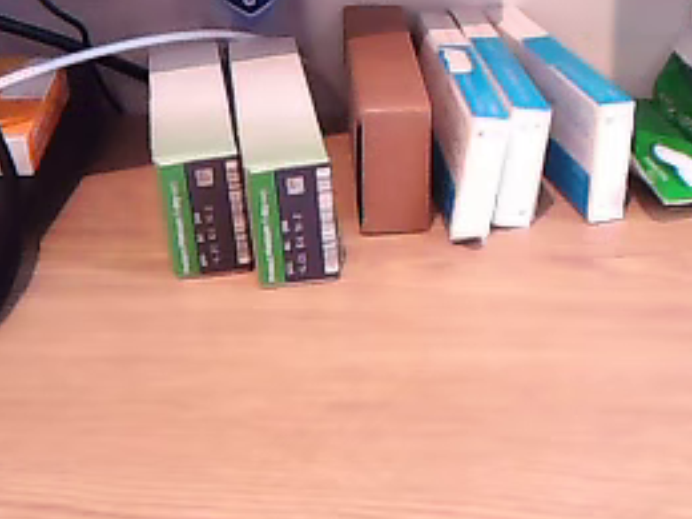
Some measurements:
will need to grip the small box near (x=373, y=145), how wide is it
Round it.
Approximately 3 cm

